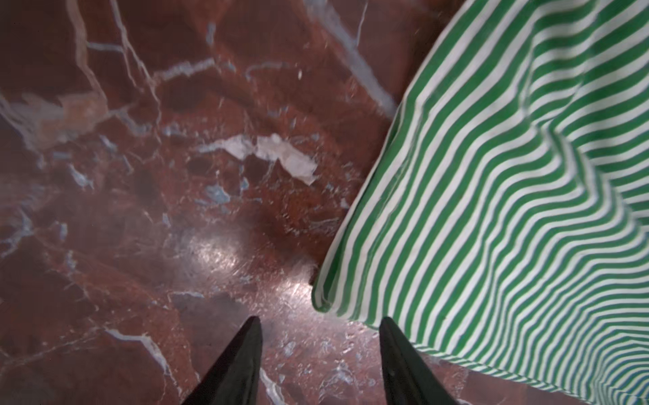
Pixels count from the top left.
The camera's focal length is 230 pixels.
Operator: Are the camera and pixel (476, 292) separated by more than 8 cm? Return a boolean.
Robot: True
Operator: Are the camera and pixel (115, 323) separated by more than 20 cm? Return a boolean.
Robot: False
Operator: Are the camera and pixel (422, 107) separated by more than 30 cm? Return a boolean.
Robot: False
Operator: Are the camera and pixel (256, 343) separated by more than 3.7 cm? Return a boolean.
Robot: True
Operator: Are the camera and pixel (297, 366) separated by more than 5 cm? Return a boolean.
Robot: True
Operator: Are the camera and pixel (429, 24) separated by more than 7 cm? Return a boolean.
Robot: True
